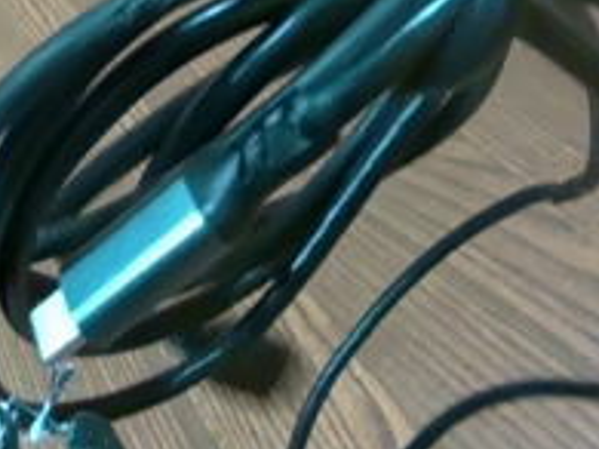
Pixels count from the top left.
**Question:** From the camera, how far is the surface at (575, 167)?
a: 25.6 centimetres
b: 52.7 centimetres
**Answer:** b

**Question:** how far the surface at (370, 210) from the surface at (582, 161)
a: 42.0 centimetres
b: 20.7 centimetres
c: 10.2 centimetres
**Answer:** c

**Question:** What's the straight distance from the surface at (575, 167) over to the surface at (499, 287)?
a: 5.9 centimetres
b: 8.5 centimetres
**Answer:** b

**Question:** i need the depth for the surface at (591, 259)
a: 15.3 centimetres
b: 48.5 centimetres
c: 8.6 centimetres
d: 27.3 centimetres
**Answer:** b

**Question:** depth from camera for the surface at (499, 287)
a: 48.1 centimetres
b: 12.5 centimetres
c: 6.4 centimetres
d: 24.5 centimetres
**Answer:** a

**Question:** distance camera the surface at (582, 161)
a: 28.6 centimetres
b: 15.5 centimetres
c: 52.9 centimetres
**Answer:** c

